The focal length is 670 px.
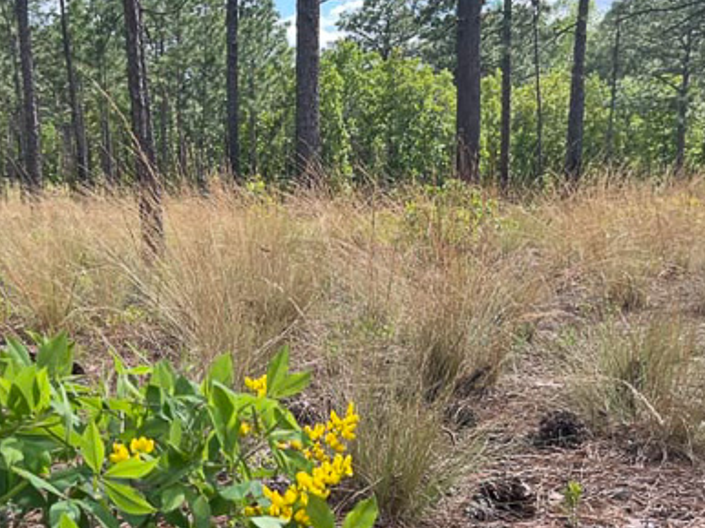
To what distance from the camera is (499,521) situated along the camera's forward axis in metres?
1.74

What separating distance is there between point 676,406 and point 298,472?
63.5 inches

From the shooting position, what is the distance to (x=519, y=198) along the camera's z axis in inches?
242

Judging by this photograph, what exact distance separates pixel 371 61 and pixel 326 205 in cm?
2570

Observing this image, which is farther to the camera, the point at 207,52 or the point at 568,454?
the point at 207,52

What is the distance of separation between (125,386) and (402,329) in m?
1.54

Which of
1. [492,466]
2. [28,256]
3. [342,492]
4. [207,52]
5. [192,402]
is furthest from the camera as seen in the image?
[207,52]

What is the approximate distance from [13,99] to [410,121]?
48.6 ft

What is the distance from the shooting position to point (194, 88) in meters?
26.0

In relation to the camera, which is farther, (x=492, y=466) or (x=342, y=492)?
(x=492, y=466)

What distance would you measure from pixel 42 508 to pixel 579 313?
3132mm

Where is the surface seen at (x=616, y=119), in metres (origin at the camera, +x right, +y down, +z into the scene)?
(11.86, -6.48, 33.05)

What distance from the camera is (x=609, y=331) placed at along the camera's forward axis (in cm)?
270

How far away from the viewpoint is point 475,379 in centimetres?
263

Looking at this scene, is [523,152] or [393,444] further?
[523,152]

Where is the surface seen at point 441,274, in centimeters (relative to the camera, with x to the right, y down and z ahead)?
(36, 5, 287)

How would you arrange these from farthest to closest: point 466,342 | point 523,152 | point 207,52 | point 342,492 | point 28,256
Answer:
1. point 523,152
2. point 207,52
3. point 28,256
4. point 466,342
5. point 342,492

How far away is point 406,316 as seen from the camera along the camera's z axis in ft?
8.75

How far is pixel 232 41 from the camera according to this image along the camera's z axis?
520 inches

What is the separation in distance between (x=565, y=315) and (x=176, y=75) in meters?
22.5

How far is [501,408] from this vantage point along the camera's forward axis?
2.50 meters

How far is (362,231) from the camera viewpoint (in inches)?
140

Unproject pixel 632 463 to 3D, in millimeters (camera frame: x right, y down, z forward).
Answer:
(849, 616, 2141)
